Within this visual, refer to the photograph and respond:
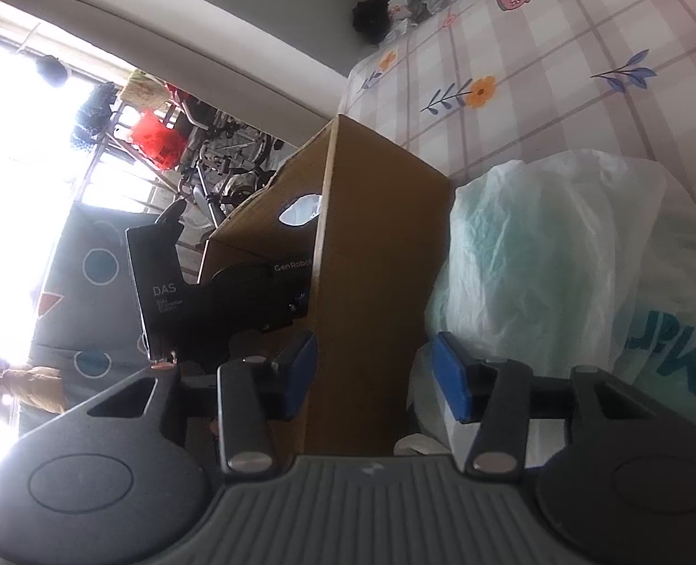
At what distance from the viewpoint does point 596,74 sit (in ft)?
0.823

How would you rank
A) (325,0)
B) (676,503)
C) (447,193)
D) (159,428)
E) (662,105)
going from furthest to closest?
(325,0), (447,193), (662,105), (159,428), (676,503)

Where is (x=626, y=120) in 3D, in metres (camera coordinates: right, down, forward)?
(0.191, -0.110, 0.222)

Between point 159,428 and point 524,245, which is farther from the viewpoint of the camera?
point 524,245

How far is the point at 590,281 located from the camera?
4.90 inches

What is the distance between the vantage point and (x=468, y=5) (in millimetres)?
410

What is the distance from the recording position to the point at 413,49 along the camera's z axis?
18.91 inches

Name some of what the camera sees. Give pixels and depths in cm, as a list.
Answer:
- cardboard box (368, 261): 26.8 cm
- white plastic bag (579, 261): 12.7 cm

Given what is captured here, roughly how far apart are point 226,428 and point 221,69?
2.036 m

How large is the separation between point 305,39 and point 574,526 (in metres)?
1.887

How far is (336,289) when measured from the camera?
0.249m

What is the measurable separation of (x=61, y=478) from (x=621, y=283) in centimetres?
15.9

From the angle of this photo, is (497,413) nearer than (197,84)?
Yes

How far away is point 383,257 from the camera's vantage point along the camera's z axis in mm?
277

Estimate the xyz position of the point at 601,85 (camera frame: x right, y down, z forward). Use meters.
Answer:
(0.192, -0.149, 0.245)

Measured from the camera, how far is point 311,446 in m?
0.227

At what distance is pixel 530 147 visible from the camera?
11.49 inches

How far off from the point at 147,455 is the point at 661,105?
314mm
